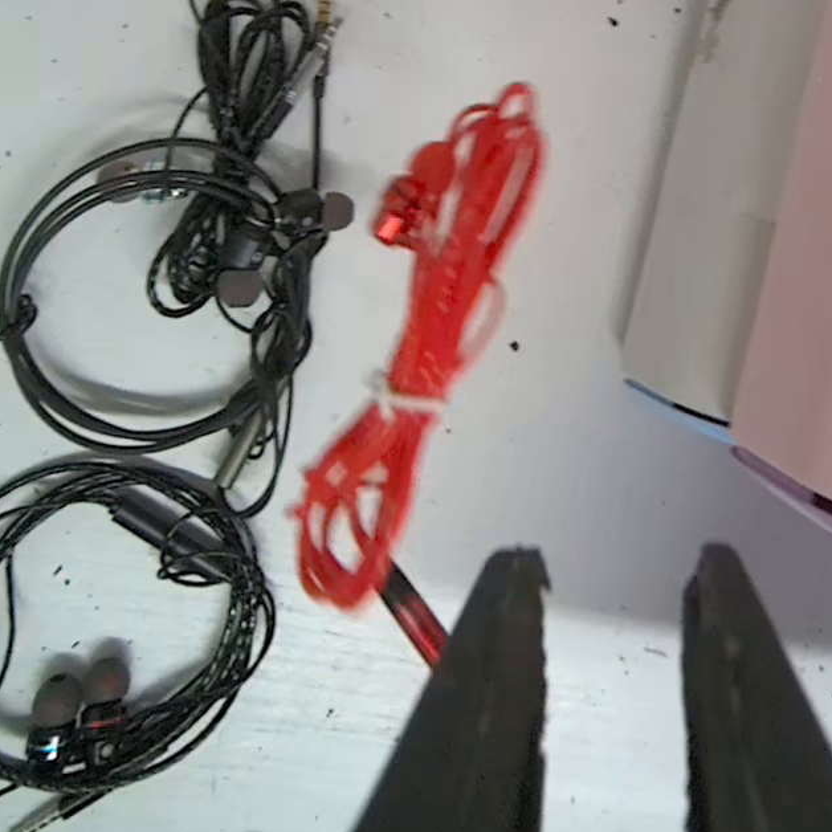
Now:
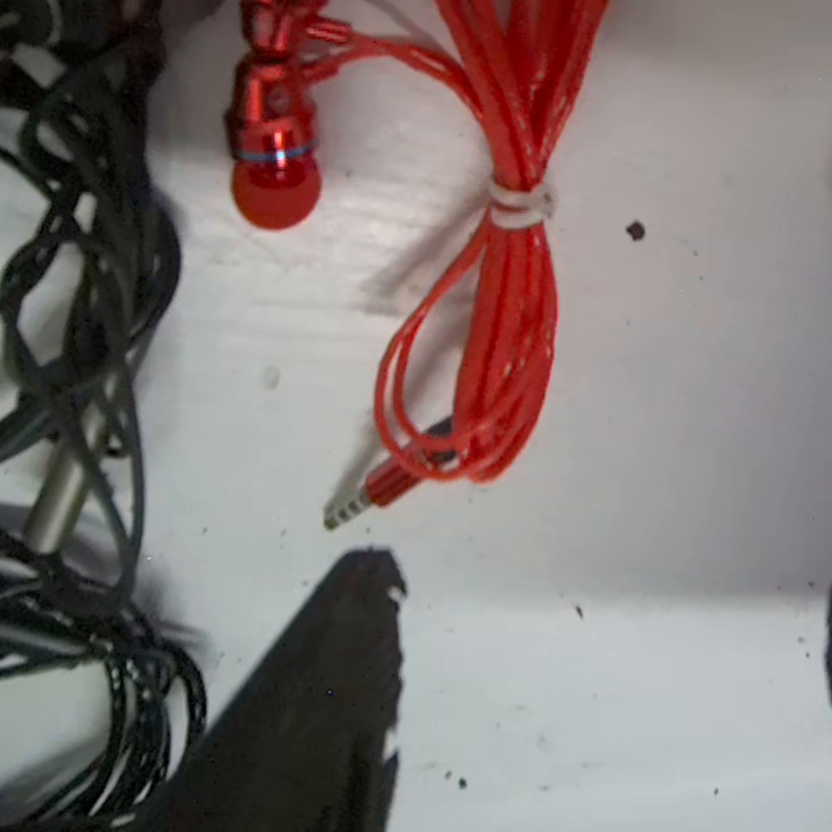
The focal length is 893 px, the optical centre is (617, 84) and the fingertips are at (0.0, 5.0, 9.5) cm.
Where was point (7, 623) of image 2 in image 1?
[193, 550]
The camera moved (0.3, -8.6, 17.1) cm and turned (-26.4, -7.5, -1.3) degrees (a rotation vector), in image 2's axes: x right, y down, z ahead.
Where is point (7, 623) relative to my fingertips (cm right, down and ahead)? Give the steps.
Same point in image 1: (193, 550)
Lens distortion: small
Without the rotation = (193, 550) rotated by (26.4, 7.5, 1.3) degrees = (362, 85)
Disparity in y = 85 - 623 = -538 px
Pixels from centre = 85 - 84 = 1 px
Depth = (focal length × move down - pixels from centre × move ahead) / disparity = (893 × (-8.6) - 1 × 17.1) / (-538) = (-7679.8 - 17.1) / (-538) = -7696.9 / (-538) = 14.3 cm
Right of the camera ≈ -9.8 cm
Down from the camera ≈ 8.1 cm
From the fingertips = (right, down, depth) - fingertips = (-9.8, 8.1, 14.3) - (0.0, 5.0, 9.5) = (-9.8, 3.1, 4.8) cm
Between the fingers? no
